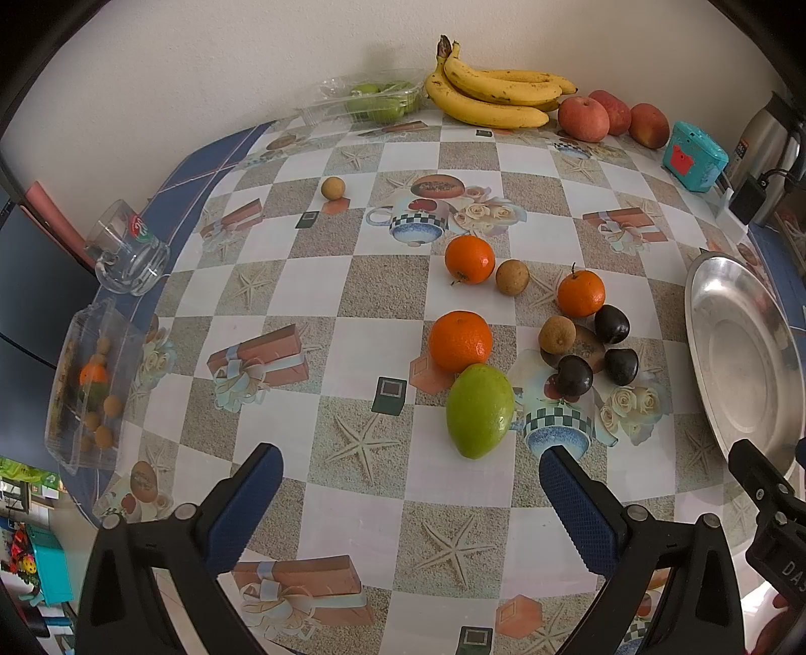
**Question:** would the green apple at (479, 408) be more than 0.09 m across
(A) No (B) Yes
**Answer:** A

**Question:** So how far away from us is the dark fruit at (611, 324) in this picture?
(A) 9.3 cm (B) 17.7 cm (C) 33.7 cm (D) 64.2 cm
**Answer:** B

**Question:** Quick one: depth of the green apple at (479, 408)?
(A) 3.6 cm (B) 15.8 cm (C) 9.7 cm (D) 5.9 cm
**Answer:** B

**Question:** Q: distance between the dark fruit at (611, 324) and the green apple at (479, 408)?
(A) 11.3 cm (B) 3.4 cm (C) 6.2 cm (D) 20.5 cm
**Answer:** A

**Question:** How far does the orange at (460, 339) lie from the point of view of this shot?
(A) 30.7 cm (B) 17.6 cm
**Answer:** B

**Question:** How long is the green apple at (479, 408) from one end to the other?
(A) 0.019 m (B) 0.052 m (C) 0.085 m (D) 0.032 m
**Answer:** B

